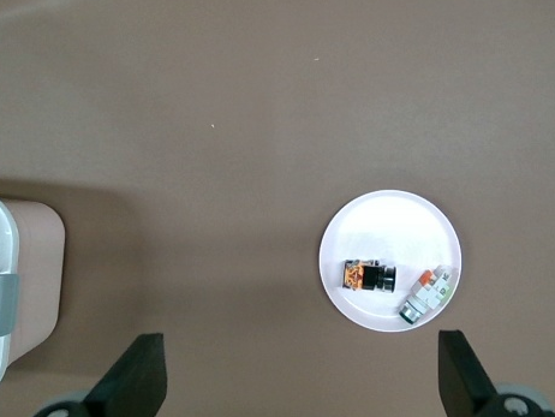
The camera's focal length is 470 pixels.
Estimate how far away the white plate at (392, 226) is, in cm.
61.3
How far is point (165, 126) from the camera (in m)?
0.64
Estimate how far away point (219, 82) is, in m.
0.64
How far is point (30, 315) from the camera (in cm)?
55.3
